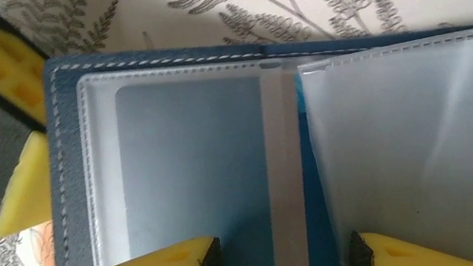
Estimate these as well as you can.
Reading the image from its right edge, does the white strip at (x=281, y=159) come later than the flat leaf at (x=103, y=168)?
No.
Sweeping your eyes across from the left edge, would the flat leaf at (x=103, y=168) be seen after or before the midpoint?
Before.
